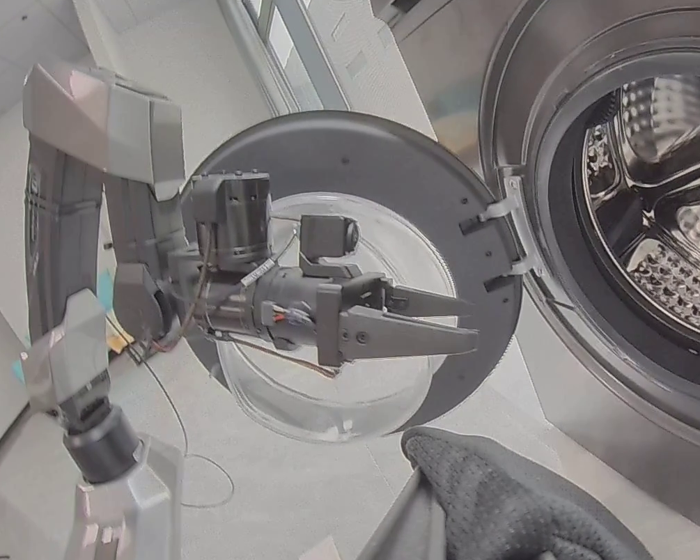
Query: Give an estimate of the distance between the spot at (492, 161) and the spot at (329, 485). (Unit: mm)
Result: 795 millimetres.
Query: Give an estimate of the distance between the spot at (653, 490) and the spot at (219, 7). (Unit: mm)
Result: 4638 millimetres.
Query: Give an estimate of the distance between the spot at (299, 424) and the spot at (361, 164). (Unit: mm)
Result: 317 millimetres.
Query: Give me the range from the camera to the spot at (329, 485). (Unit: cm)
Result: 81.1 centimetres.
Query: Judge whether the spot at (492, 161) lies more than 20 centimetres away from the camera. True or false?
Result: True.
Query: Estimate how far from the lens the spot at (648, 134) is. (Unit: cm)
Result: 39.6 centimetres.
